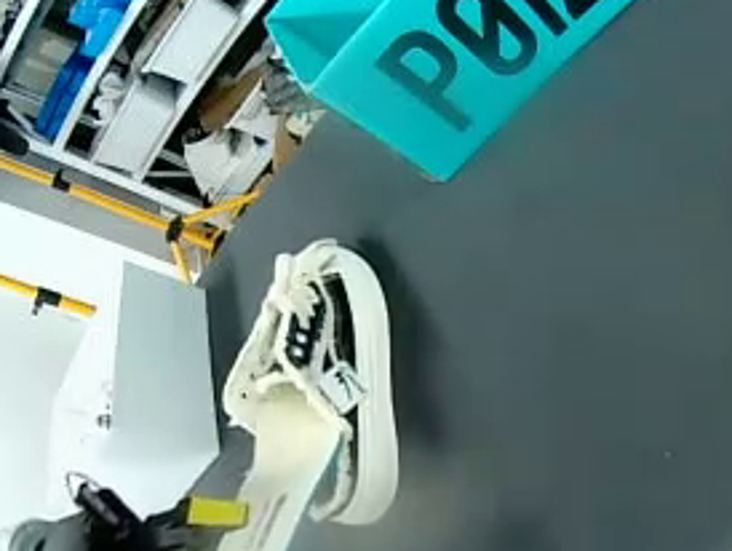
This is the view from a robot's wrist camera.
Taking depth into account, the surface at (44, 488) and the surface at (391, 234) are one hundred sixty-seven centimetres apart.
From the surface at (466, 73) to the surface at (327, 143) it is thirty-one centimetres.
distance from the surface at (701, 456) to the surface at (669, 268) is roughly twelve centimetres
